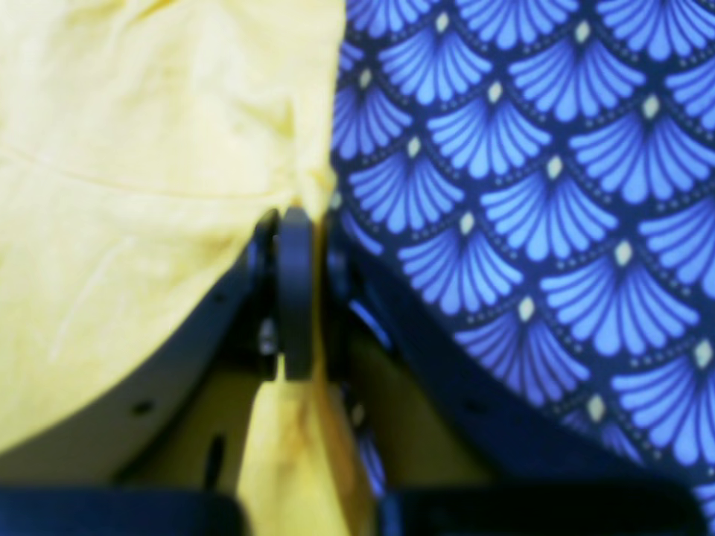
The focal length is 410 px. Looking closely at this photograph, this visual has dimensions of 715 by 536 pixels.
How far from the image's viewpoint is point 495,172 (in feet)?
0.389

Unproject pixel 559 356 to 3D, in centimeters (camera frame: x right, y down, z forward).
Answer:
(5.1, 2.3, 11.0)

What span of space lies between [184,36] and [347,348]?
0.116m

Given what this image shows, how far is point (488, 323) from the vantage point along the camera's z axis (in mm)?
114

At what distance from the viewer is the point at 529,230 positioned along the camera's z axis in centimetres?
11.5

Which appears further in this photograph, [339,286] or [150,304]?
[150,304]

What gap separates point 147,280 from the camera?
0.400 ft

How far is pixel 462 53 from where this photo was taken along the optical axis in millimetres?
125

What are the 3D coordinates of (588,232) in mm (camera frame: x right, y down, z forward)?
(59, -9, 112)

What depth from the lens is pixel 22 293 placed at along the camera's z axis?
12.7 cm

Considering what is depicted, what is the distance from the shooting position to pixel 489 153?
12.0cm

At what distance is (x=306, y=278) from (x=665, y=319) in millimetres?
88

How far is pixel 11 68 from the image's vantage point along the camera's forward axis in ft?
0.450

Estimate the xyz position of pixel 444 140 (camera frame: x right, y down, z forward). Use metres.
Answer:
(0.025, -0.037, 0.122)

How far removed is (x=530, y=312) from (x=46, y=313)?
0.149 m

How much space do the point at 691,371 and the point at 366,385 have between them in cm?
7.7

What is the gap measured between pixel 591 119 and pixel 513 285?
4.9cm

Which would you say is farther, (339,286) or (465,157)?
(465,157)

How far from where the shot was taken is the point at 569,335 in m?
0.110

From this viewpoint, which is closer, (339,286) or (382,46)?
(339,286)

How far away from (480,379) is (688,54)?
0.109 m
